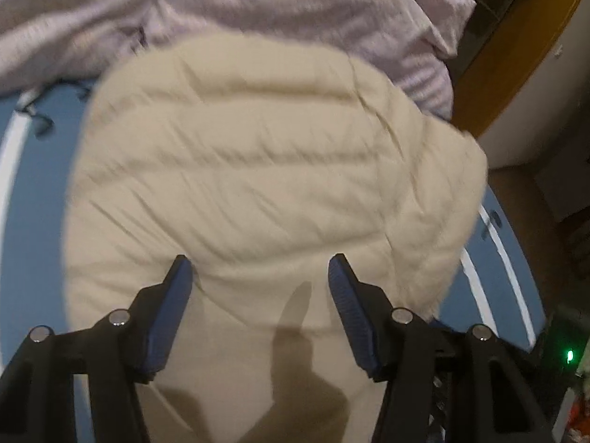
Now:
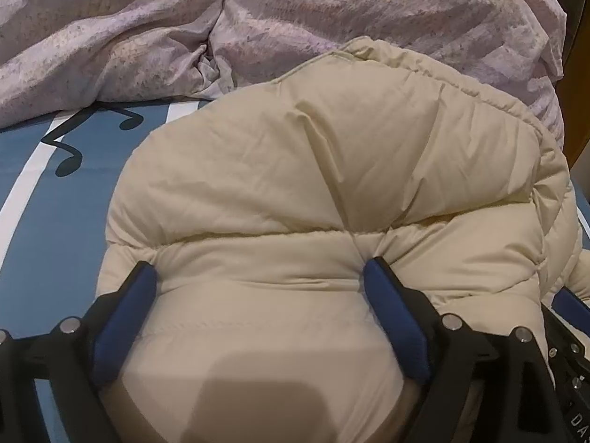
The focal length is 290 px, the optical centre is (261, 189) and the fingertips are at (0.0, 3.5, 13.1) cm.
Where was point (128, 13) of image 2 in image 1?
[84, 11]
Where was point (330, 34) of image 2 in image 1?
[232, 27]
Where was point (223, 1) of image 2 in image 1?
out of view
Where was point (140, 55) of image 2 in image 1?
[93, 44]
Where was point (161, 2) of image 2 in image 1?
[109, 2]
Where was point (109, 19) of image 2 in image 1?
[69, 15]
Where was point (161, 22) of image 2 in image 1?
[108, 17]
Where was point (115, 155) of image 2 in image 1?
[79, 120]
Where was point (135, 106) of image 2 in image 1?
[87, 81]
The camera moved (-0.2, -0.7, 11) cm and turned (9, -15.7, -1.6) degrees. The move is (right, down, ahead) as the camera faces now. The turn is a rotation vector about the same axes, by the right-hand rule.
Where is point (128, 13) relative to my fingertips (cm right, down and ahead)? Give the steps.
In image 1: (84, 11)
Lens distortion: too large to triangulate
Estimated depth: about 20.9 cm
Right of the camera: about -12.2 cm
Down from the camera: about -16.2 cm
From the fingertips = (right, down, depth) - fingertips = (-12.2, -16.2, 20.9) - (0.0, 3.5, 13.1) = (-12.2, -19.7, 7.8) cm
Between the fingers? no
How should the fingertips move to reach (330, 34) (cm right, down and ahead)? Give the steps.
In image 1: (232, 27)
Lens distortion: too large to triangulate
Estimated depth: about 23.2 cm
Right of the camera: about 6.3 cm
Down from the camera: about -14.2 cm
From the fingertips = (right, down, depth) - fingertips = (6.3, -14.2, 23.2) - (0.0, 3.5, 13.1) = (6.3, -17.7, 10.1) cm
Between the fingers? no
